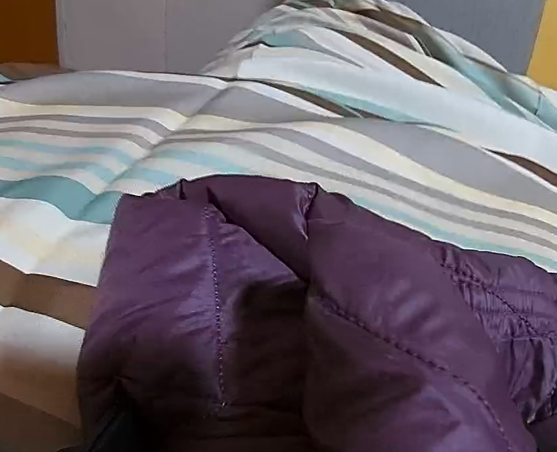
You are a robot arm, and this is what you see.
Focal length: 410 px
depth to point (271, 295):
0.118 meters.
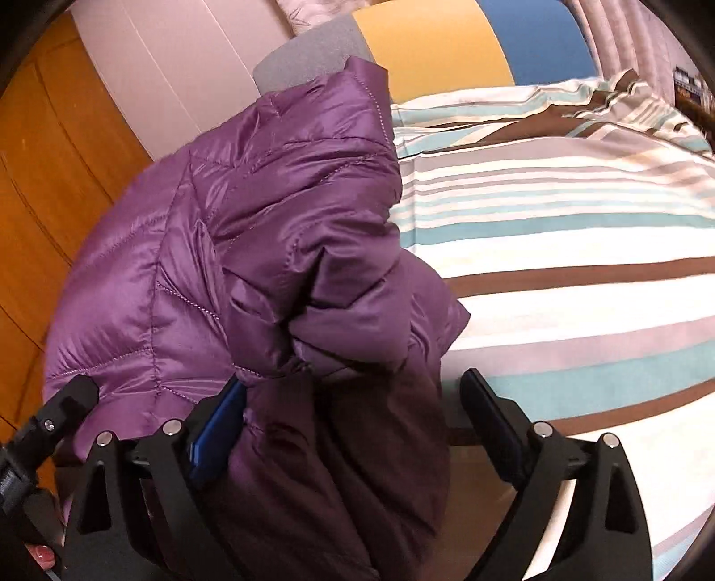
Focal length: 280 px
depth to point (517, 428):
0.068 meters.
